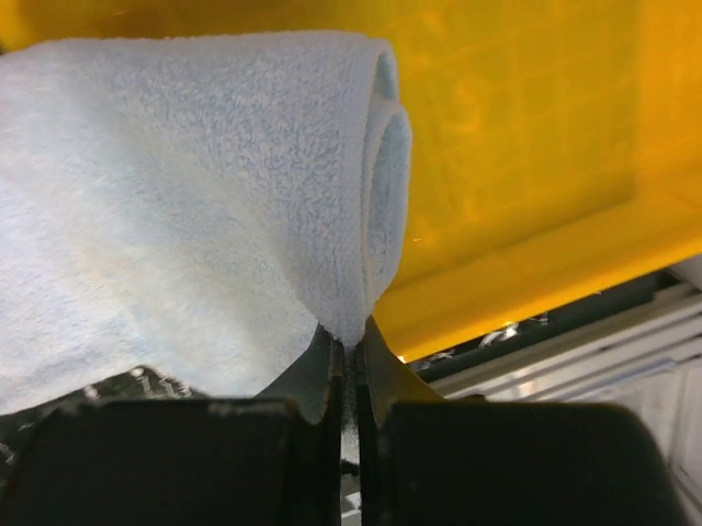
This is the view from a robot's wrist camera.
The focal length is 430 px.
Depth to the surface at 357,288, please. Measure in centimeters. A rough figure will do. About 12 cm
Based on this photo, what's the distance between the surface at 165,87 and the surface at 357,288 in centimeters? A rough figure will do. About 8 cm
Depth estimate for the surface at 491,66, please. Measure in centimeters. A rough figure will do. About 24 cm
Hey, which is nearer the camera, the surface at 460,491 or the surface at 120,210? The surface at 460,491
Depth estimate for the surface at 527,349, please. Measure in centimeters. A rough figure will do. About 38 cm
depth from camera for the surface at 165,87
Measure in centimeters. A rough figure will do. About 13 cm
Length of the straight line joining the surface at 120,210 and the surface at 512,437 in centimeters? A rough figure will do. About 17 cm
